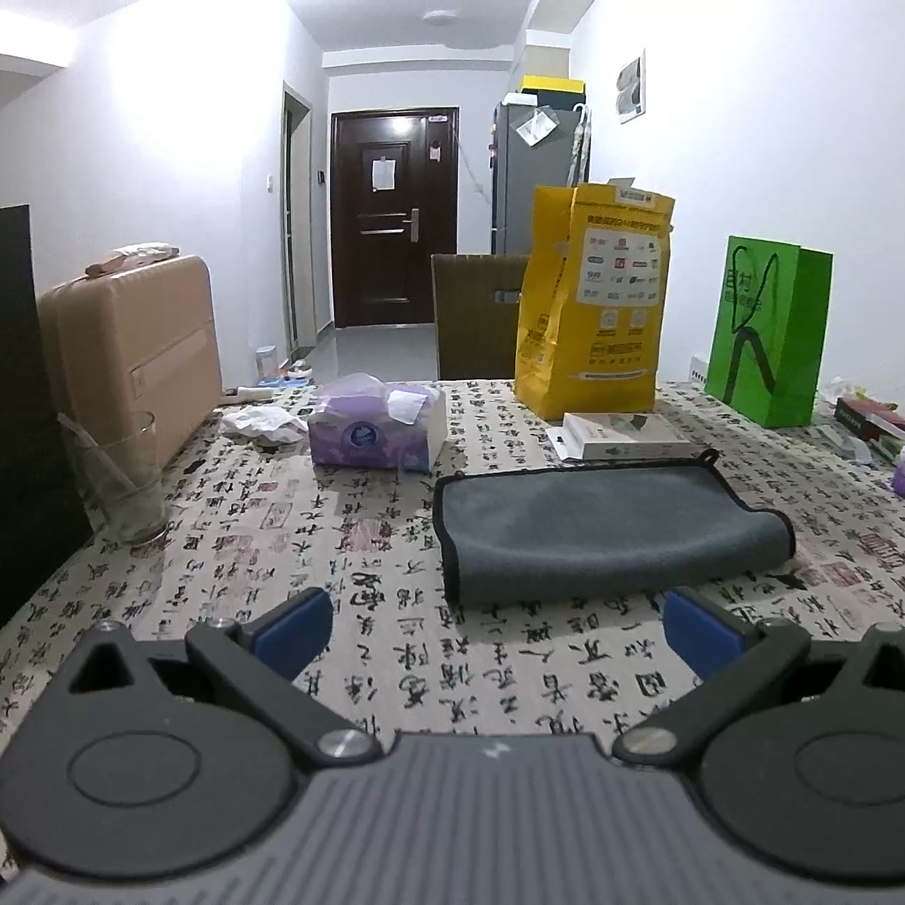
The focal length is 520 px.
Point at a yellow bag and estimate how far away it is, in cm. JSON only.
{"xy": [593, 307], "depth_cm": 59.0}
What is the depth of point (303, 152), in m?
3.386
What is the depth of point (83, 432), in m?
0.348
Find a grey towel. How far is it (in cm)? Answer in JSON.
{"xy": [607, 530], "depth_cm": 41.2}
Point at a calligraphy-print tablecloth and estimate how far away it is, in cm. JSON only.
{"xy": [377, 669], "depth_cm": 29.4}
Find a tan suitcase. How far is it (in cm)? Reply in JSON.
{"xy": [134, 349], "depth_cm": 41.1}
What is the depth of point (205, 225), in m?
2.230
